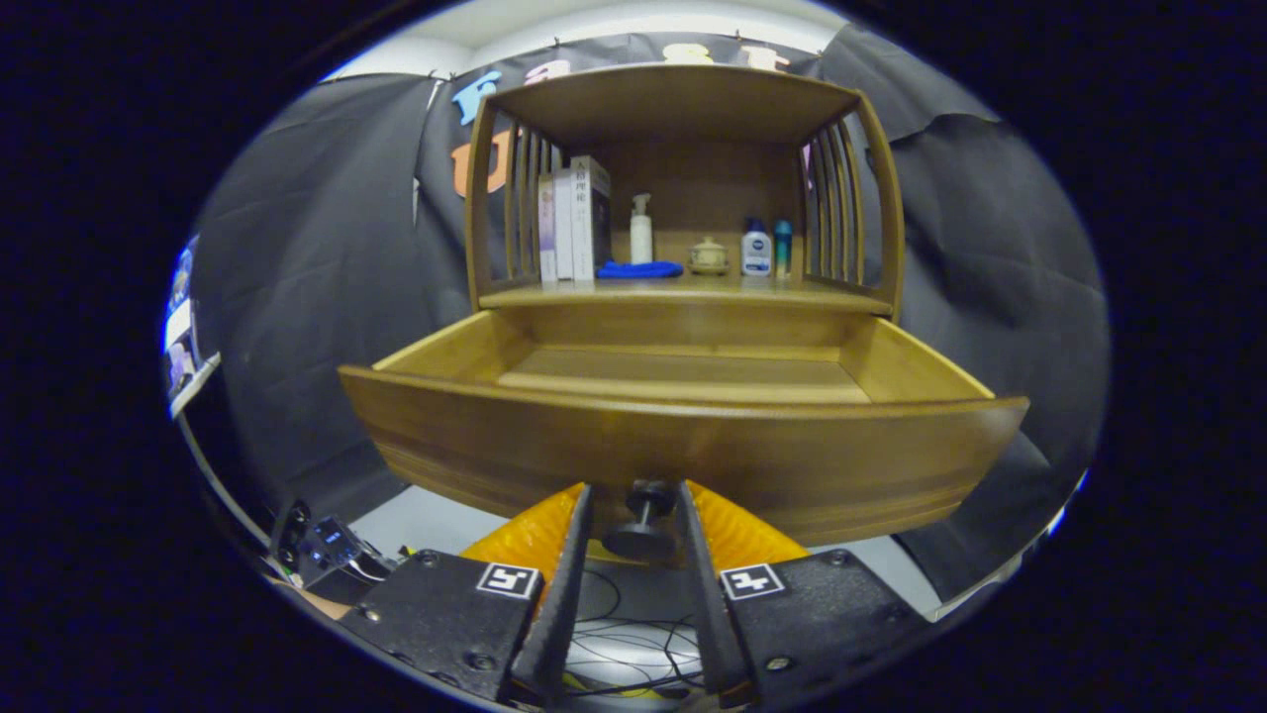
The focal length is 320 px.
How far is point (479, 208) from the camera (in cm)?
33.4
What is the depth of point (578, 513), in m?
0.111
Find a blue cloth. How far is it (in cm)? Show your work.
Position in the image: (614, 270)
Opposite edges: (599, 269), (682, 270)
Span in the image = sqrt((682 - 599)^2 + (270 - 269)^2) = 83 px
Actual span: about 14.8 cm
Distance from the camera = focal length * actual span / span in the image = 320 * 14.8 / 83 = 57.1 cm
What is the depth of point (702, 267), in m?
0.585
